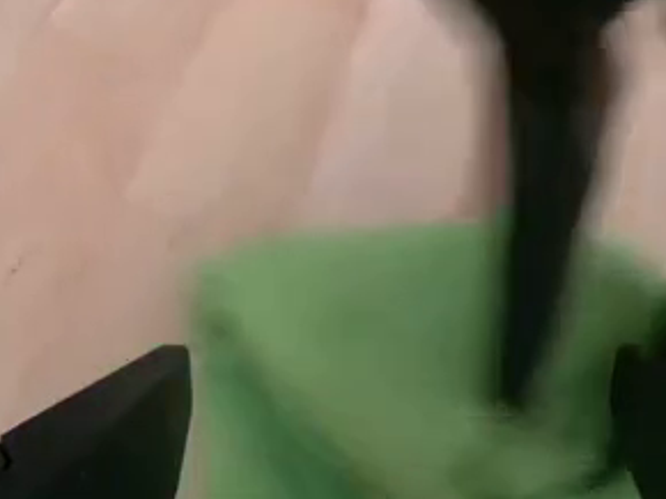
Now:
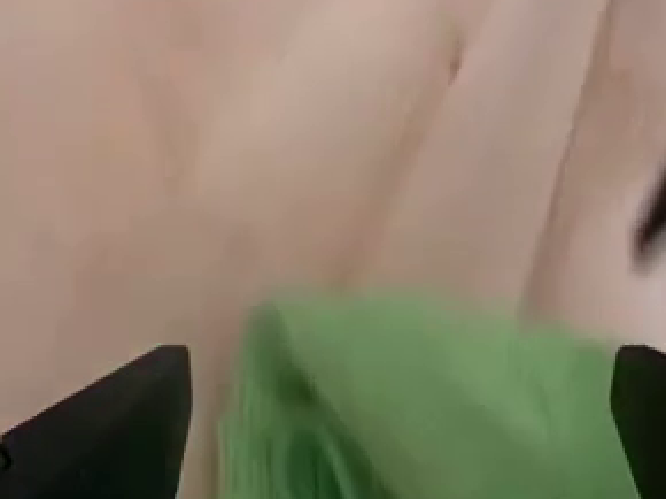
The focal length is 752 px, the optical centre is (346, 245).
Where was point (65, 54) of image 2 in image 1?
[15, 120]
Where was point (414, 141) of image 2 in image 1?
[333, 96]
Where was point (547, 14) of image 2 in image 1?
out of view
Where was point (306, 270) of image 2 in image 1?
[248, 229]
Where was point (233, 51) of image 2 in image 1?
[153, 74]
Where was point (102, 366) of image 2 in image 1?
[88, 344]
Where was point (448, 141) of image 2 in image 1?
[367, 86]
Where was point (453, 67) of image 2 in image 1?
[362, 21]
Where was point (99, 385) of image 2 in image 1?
on the gripper
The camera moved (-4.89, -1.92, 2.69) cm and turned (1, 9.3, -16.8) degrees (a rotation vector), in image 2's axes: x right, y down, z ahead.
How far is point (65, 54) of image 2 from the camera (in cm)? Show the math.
Same point in image 1: (15, 120)
Lens distortion: small
With the camera's turn undone = (15, 120) rotated by (-1, -9.3, 16.8) degrees = (-85, 7)
Disparity in x = -85 - 65 = -150 px
Pixels from centre = -85 - 346 = -431 px
Depth = (focal length × move right - pixels from centre × move ahead) / disparity = (752 × (-4.89) - (-431) × 2.69) / (-150) = (-3677.28 - (-1159.39)) / (-150) = -2517.89 / (-150) = 16.8 cm
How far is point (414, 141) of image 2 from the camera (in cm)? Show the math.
Same point in image 1: (333, 96)
Lens distortion: small
With the camera's turn undone = (333, 96) rotated by (-1, -9.3, 16.8) degrees = (254, 93)
Disparity in x = 254 - 414 = -160 px
Pixels from centre = 254 - 346 = -92 px
Depth = (focal length × move right - pixels from centre × move ahead) / disparity = (752 × (-4.89) - (-92) × 2.69) / (-160) = (-3677.28 - (-247.48)) / (-160) = -3429.8 / (-160) = 21.4 cm
